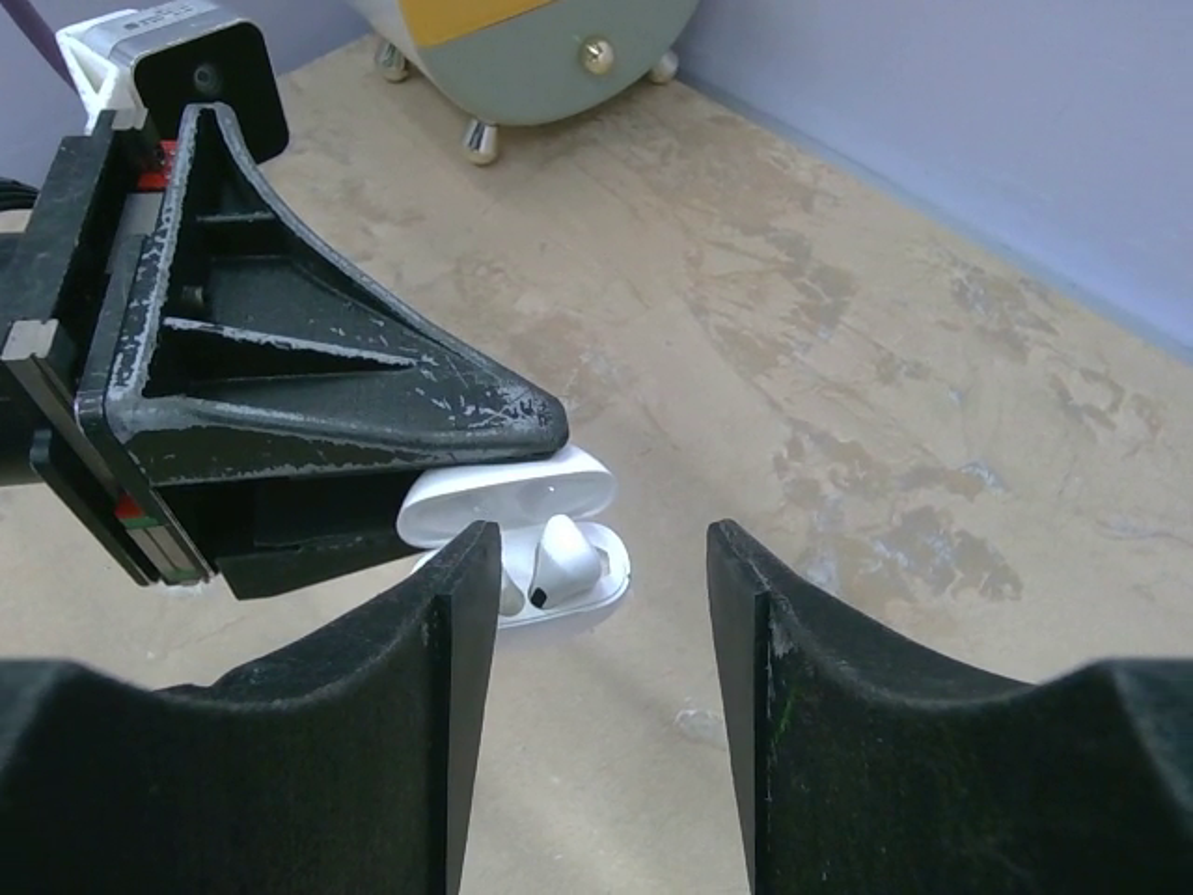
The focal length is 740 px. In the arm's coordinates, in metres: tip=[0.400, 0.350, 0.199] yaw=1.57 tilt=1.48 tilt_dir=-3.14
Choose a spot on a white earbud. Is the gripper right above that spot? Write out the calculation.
White earbud: pixel (565, 558)
Going straight down, the gripper lands at: (604, 560)
Error right in the image ≈ -0.007 m
Error up in the image ≈ -0.004 m
Image right, in the arm's axes = (cos(yaw), sin(yaw)) = (cos(1.57), sin(1.57)) = (0.001, 1.000)
Image up, in the arm's axes = (-sin(yaw), cos(yaw)) = (-1.000, 0.001)
Move = error right × image right + error up × image up = -0.007 × (0.001, 1.000) + (-0.004) × (-1.000, 0.001) = (0.004, -0.007) m
New position = tip + move = (0.400, 0.350) + (0.004, -0.007) = (0.404, 0.343) m
Length of the move = √(0.004² + (-0.007)²) = 0.008 m
Lined up (within 0.02 m)? 0.008 < 0.02, so yes
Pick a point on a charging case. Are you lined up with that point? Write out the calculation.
Charging case: pixel (515, 495)
Going straight down, the gripper lands at: (604, 560)
Error right in the image ≈ -0.018 m
Error up in the image ≈ 0.009 m
Image right, in the arm's axes = (cos(yaw), sin(yaw)) = (cos(1.57), sin(1.57)) = (0.001, 1.000)
Image up, in the arm's axes = (-sin(yaw), cos(yaw)) = (-1.000, 0.001)
Move = error right × image right + error up × image up = -0.018 × (0.001, 1.000) + 0.009 × (-1.000, 0.001) = (-0.009, -0.018) m
New position = tip + move = (0.400, 0.350) + (-0.009, -0.018) = (0.391, 0.332) m
Length of the move = √((-0.009)² + (-0.018)²) = 0.02012 m
Lined up (within 0.02 m)? 0.02012 ≥ 0.02, so no
